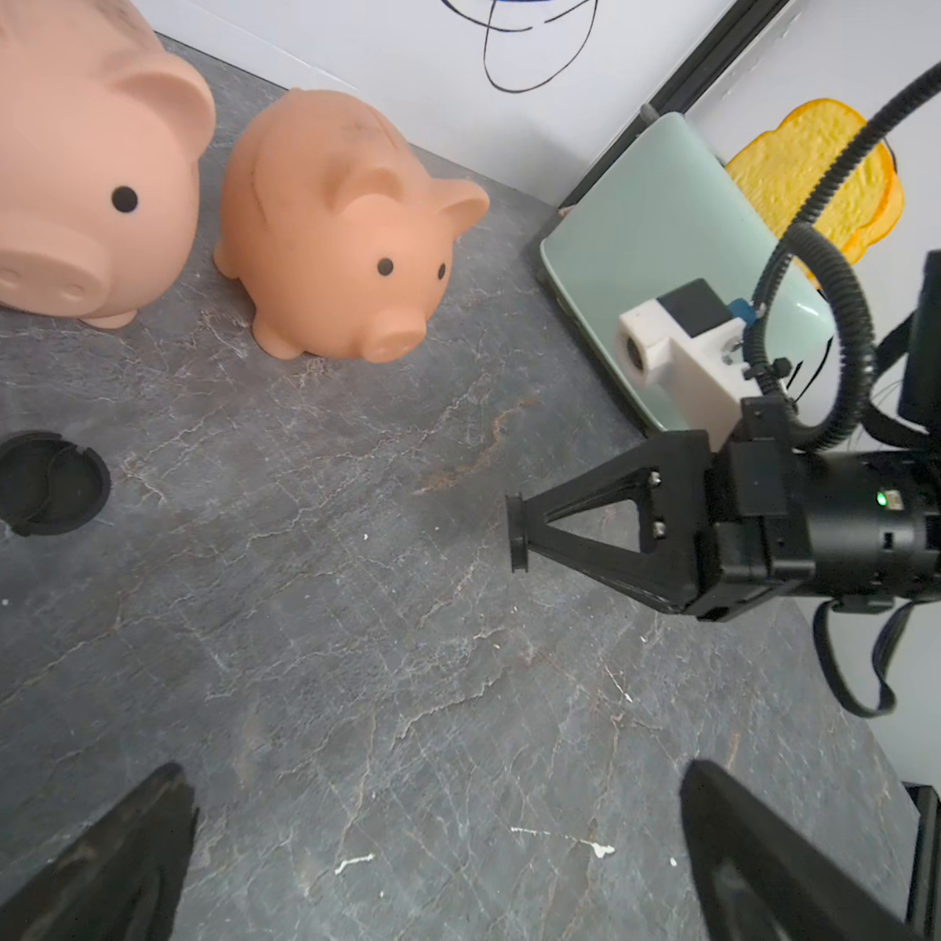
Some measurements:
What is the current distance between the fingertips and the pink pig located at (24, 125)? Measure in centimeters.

Looks like 18.6cm.

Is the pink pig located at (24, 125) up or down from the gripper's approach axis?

It's up.

